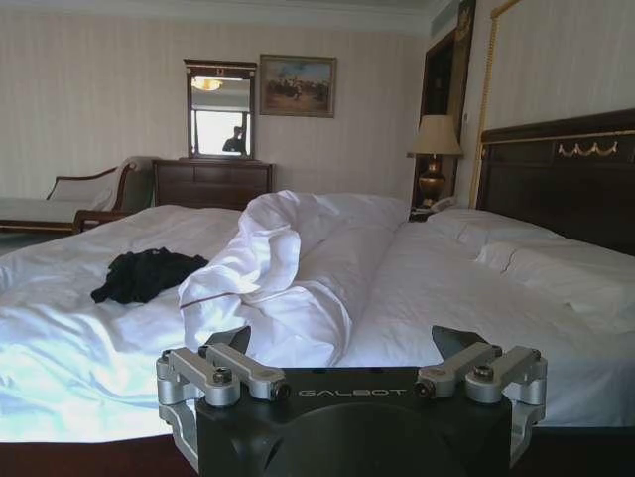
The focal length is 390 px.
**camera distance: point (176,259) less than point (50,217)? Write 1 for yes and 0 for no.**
1

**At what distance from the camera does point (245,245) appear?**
about 0.8 m

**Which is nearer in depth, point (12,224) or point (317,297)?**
point (317,297)

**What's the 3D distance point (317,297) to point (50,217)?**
about 3.7 m

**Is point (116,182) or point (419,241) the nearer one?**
point (419,241)

